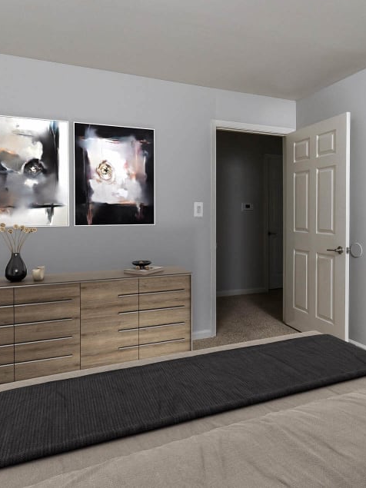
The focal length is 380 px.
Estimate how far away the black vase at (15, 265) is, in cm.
275.2
